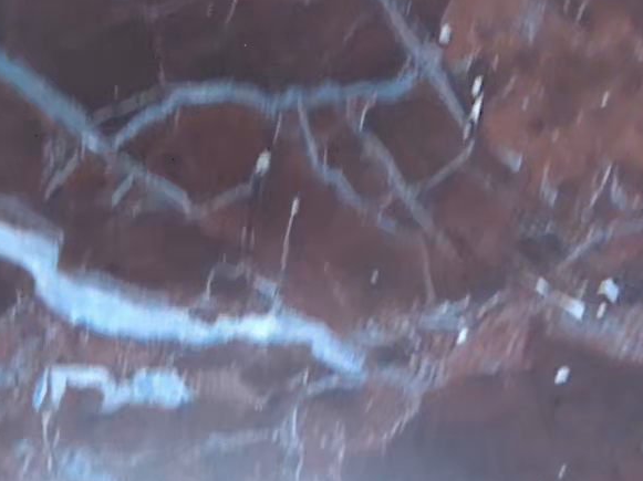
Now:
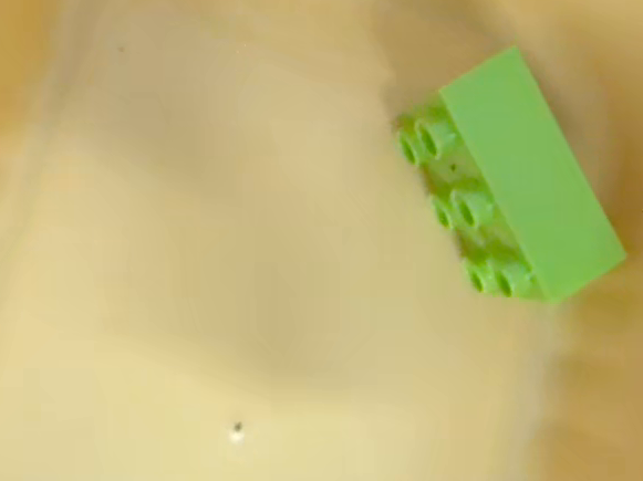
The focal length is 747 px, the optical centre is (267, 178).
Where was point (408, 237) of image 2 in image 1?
out of view
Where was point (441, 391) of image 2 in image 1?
out of view
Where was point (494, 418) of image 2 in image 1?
out of view
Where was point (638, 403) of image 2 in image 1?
out of view
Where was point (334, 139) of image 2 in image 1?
out of view
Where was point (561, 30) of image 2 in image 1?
out of view
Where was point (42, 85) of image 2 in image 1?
out of view
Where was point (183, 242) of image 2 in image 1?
out of view
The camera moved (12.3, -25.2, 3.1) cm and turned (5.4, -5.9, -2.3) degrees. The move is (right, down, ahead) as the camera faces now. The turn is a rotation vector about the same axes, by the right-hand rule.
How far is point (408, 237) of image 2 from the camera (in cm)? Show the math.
Same point in image 1: out of view, so can't triangulate
Estimated depth ≈ 18.0 cm
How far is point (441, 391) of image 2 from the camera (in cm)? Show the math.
Same point in image 1: out of view, so can't triangulate
Estimated depth ≈ 17.8 cm
